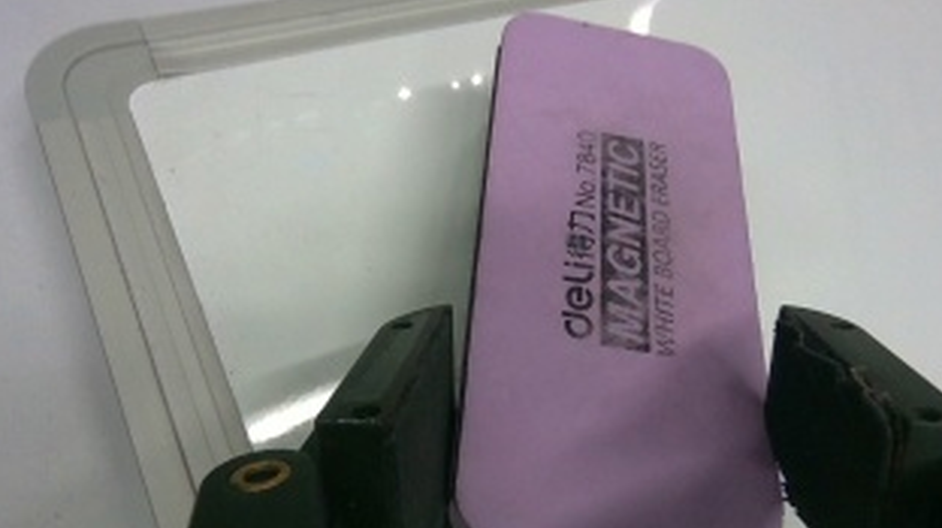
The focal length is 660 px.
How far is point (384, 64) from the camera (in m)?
0.158
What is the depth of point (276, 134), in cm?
14.4
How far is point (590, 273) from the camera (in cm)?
10.2
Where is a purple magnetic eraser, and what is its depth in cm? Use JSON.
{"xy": [617, 481], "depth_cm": 9.0}
